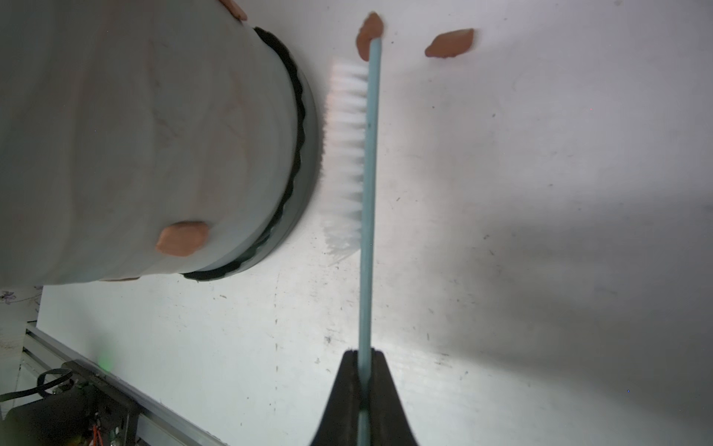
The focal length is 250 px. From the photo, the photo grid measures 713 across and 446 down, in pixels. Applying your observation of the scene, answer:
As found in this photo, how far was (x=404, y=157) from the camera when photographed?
17.6 cm

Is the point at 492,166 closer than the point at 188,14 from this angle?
No

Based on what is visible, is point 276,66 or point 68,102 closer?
point 68,102

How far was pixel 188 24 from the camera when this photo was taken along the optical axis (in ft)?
0.38

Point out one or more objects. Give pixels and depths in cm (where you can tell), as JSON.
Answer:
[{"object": "table", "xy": [535, 164], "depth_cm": 14.3}, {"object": "light-blue brush", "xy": [368, 154]}]

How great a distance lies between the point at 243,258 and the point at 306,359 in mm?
88

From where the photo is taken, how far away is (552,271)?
0.13 m

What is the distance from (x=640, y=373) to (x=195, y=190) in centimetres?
23.1

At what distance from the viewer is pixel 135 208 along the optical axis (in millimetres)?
111

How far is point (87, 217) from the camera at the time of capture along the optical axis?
0.327ft

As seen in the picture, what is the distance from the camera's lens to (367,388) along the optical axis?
0.08 meters

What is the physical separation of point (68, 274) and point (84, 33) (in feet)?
0.30

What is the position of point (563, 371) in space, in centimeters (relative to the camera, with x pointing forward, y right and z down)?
(12.8, 10.6, 7.2)

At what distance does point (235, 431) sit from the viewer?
21.5 centimetres

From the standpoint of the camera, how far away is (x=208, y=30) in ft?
0.40

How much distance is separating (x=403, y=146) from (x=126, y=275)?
18.0 centimetres

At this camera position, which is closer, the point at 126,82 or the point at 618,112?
the point at 126,82

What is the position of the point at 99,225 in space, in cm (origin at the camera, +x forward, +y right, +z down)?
(10.4, -10.7, 0.1)
